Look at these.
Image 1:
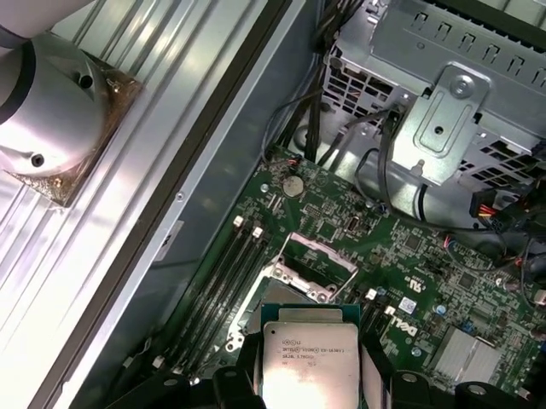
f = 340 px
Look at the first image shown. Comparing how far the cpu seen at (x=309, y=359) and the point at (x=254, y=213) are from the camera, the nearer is the cpu seen at (x=309, y=359).
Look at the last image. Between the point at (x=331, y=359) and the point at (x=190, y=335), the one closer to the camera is the point at (x=331, y=359).
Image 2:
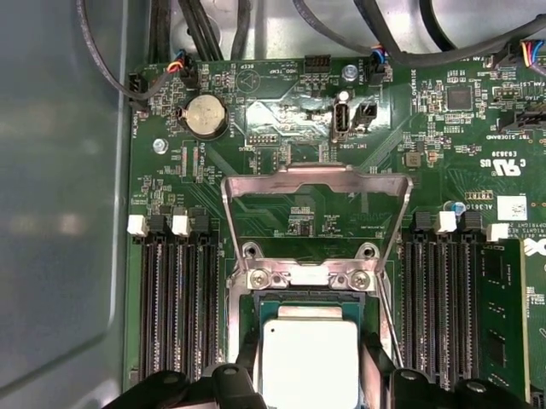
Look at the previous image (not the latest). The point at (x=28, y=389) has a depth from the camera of 35.2 cm.
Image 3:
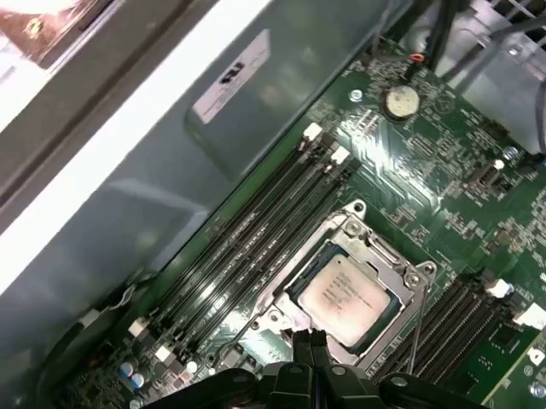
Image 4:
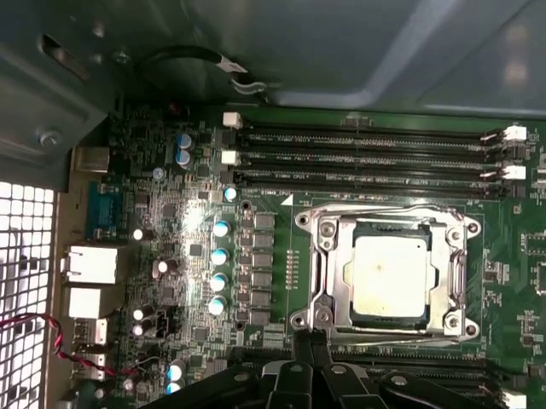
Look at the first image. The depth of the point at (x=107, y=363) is 24.1 cm.
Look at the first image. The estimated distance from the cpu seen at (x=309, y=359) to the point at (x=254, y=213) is 19.6 cm.
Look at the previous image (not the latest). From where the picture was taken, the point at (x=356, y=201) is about 20.4 cm away.
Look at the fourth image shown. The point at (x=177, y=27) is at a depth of 12.4 cm.
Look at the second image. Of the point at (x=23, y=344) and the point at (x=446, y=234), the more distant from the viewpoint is the point at (x=446, y=234).
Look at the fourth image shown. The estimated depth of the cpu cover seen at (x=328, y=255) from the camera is 18.1 cm.
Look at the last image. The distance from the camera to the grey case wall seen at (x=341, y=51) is 13.8 cm.
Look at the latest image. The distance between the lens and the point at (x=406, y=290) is 17.8 cm.
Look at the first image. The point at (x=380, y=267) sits 31.3 cm from the camera.
